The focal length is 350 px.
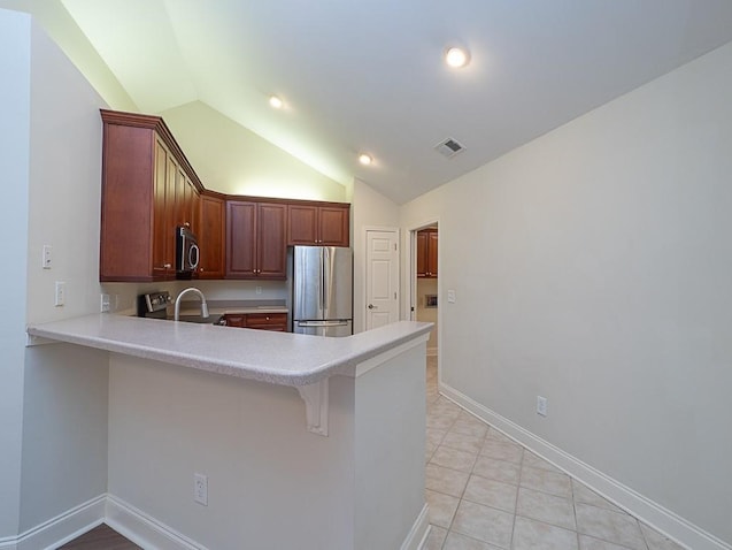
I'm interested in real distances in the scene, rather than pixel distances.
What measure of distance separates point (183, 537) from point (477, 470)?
172cm

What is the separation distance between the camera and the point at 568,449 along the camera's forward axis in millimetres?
2272

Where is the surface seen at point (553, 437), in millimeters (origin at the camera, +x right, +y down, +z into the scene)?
(1285, 1116, 2389)

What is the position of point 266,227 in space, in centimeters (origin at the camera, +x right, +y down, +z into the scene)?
(-140, -67, 487)

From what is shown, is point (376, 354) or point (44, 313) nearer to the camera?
point (376, 354)

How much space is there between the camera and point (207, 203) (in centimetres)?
440

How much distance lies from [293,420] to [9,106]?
1.88 meters

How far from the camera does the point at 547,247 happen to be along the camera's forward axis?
2.48 meters

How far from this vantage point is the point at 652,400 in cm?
180

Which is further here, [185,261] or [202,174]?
[202,174]

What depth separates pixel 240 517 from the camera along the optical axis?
53.3 inches

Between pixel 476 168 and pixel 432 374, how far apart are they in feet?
8.93

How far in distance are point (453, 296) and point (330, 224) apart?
2.20 metres

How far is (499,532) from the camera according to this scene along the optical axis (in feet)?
5.62

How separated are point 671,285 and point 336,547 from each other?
1.90 metres

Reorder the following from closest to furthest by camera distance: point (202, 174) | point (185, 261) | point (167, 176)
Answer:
point (167, 176) → point (185, 261) → point (202, 174)

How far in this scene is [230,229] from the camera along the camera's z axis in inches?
187

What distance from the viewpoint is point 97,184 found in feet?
6.84

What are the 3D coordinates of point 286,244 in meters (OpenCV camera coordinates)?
(-1.12, -0.43, 4.92)

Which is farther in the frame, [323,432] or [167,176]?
[167,176]

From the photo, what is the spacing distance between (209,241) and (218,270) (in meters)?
0.44

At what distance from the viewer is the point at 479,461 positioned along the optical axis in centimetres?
240

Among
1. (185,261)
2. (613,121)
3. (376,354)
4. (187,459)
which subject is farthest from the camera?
(185,261)
